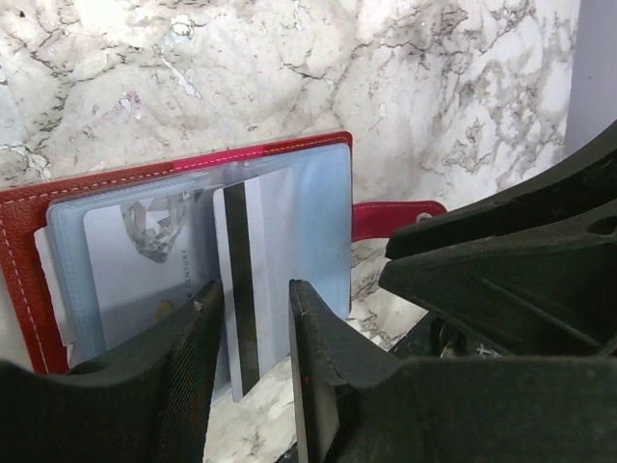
distance from camera to the point at 196,422 - 9.5 cm
measured depth of the point at 123,213 - 12.4 cm
measured distance the point at 569,310 to the point at 123,213 - 15.9 cm
depth reading for the point at 13,218 - 11.0 cm
the point at 251,304 depth value - 16.5 cm
the point at 191,117 distance from viewpoint - 15.0 cm
